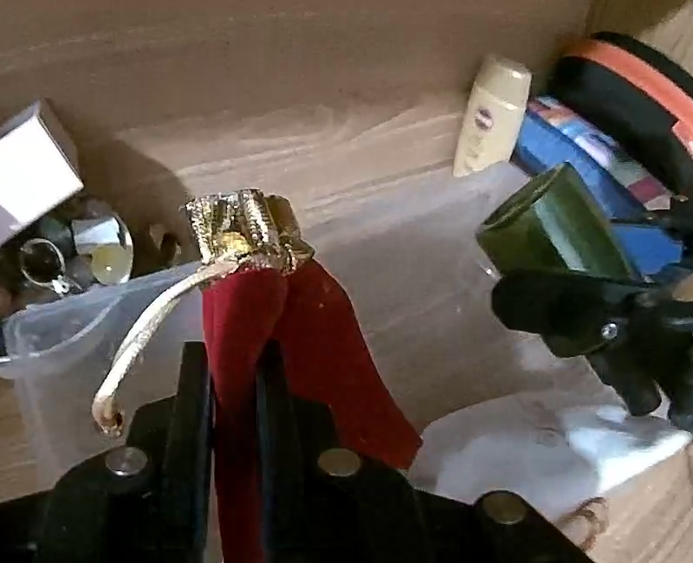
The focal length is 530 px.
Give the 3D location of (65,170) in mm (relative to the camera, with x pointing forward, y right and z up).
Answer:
(175, -104, 41)

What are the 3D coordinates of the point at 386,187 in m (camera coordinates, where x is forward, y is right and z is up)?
(0.399, 0.031, 0.070)

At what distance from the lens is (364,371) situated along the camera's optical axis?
0.461ft

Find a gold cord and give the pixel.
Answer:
(134, 345)

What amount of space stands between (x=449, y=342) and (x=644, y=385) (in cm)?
13.6

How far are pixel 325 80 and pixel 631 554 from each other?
1.031 feet

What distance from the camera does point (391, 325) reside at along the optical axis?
0.292 meters

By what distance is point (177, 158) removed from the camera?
0.283 meters

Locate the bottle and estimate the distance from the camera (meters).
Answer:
(549,228), 0.157 meters

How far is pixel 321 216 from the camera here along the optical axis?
371 millimetres

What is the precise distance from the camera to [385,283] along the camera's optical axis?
11.37 inches

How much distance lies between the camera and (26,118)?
0.587 feet

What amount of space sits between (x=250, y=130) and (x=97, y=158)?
0.299ft

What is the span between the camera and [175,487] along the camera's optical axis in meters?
0.074

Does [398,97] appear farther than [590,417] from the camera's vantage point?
Yes

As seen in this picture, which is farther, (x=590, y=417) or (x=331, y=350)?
(x=590, y=417)

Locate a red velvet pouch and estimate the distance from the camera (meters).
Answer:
(237, 358), 0.108 meters

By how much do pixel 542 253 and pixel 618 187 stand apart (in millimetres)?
211

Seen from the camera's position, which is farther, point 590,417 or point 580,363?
point 580,363

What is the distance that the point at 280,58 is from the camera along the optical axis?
0.278 meters
